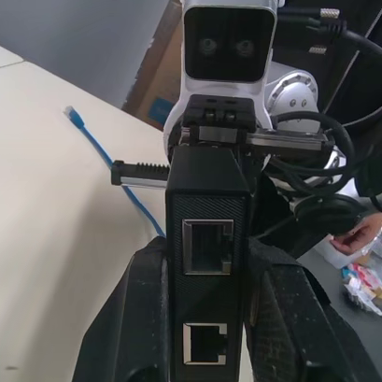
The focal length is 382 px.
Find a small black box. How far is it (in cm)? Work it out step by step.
Position in the image: (209, 248)
Opposite edges: (168, 264), (244, 264)
Apparent size = 244 - 168 = 76 px
Physical size ≈ 1.7 cm
Distance = focal length · physical size / apparent size = 382 · 1.7 / 76 = 8.5 cm
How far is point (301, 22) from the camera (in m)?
0.179
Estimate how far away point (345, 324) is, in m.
0.063
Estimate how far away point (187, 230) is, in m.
0.086
